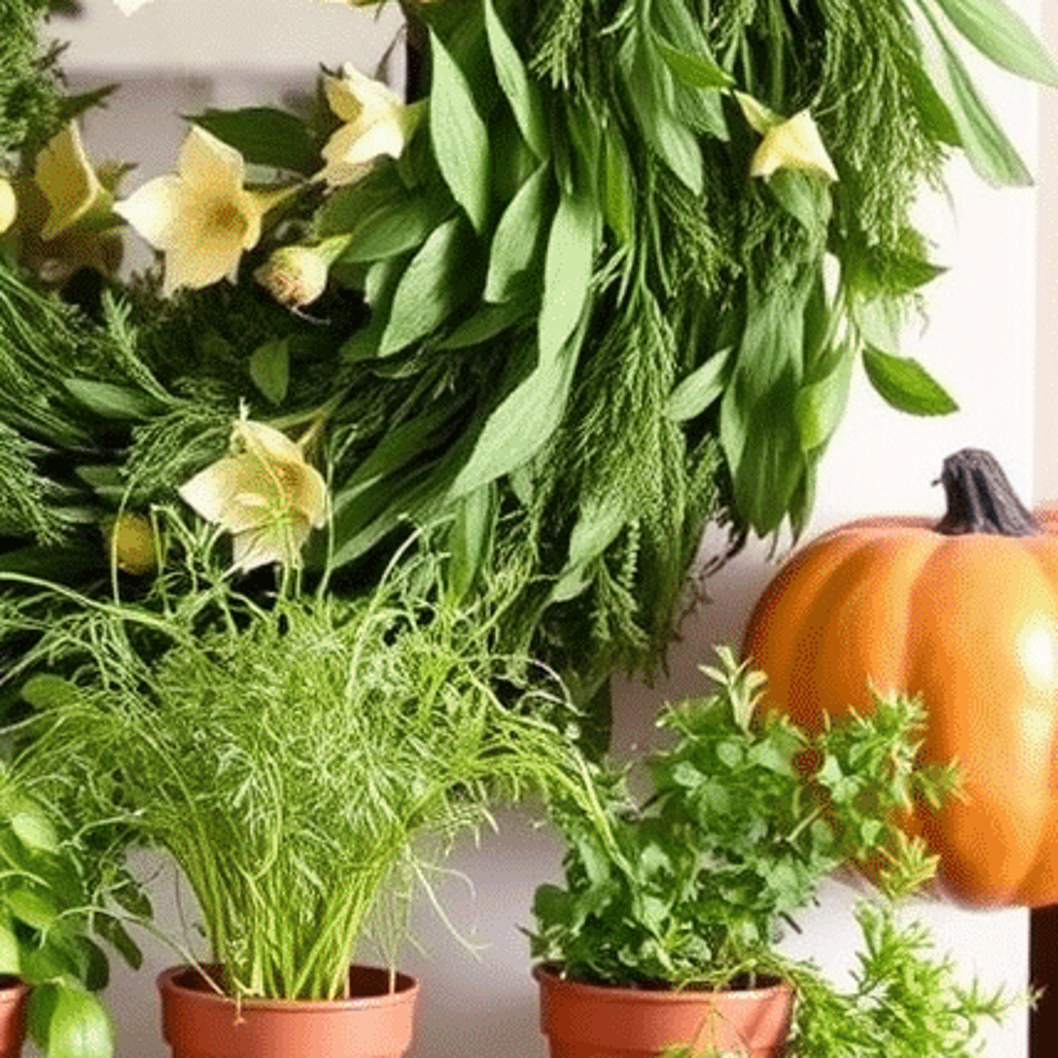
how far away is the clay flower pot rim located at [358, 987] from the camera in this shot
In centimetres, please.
150.5

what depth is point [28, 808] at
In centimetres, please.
145.6

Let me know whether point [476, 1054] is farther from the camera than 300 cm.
No

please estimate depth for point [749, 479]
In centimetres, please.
152.2

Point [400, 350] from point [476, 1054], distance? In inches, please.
10.2

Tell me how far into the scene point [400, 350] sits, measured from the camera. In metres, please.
1.514

